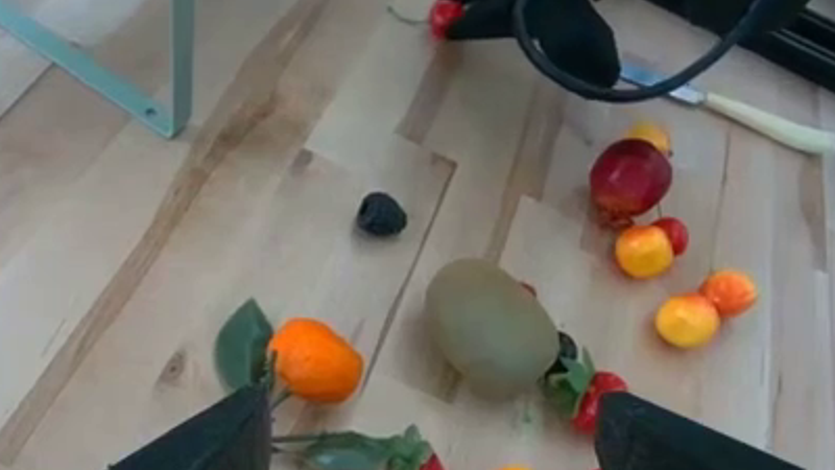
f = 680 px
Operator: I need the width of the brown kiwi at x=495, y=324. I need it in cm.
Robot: Somewhere near 7.2 centimeters.
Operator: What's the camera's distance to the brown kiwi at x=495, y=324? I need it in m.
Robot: It's 0.319 meters away.
